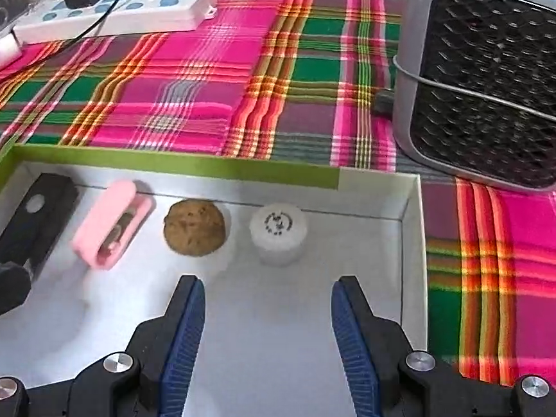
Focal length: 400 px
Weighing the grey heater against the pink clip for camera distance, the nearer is the grey heater.
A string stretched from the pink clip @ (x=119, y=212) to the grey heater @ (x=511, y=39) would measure 7.8 inches.
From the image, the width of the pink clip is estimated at 1.0 inches.
